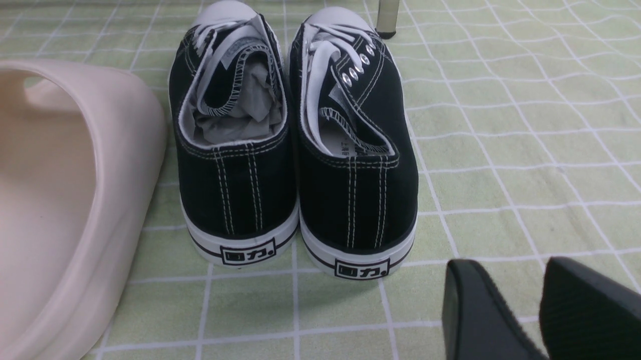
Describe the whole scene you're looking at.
A pair of black canvas sneakers with white soles and white laces sits side by side on a pale green cloth with a white grid pattern, their heels facing me. One shoe has crumpled paper-like stuffing inside. Part of a smooth, pale container is on the left, and my dark gripper fingers show at the bottom right.
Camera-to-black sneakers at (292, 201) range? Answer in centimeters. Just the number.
24.9
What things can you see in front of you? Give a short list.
Two sneakers, part of a pale container, a checked cloth
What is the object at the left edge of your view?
A smooth, pale, rounded container, partly out of view
